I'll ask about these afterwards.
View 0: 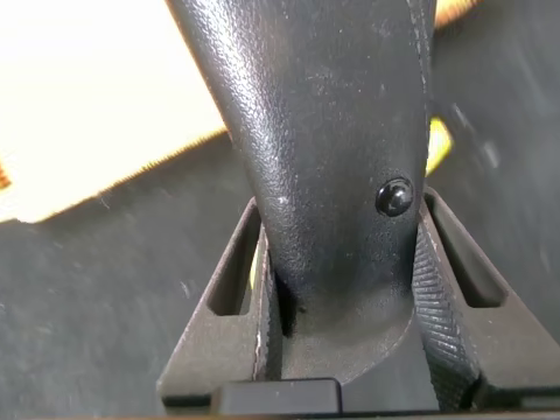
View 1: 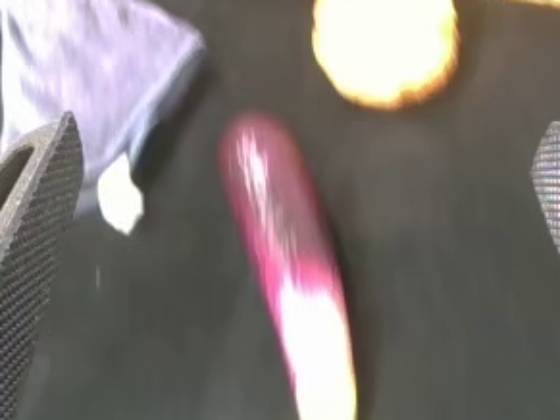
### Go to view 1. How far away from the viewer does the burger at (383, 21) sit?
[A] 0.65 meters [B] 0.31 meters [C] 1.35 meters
[B] 0.31 meters

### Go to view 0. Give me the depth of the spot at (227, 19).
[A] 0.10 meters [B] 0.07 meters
[B] 0.07 meters

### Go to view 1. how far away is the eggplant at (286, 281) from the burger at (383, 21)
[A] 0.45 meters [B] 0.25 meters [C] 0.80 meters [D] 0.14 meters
[D] 0.14 meters

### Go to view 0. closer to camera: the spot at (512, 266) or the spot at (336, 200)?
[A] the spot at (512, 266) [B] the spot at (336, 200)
[B] the spot at (336, 200)

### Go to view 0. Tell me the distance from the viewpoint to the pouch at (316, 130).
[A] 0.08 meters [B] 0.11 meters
[A] 0.08 meters

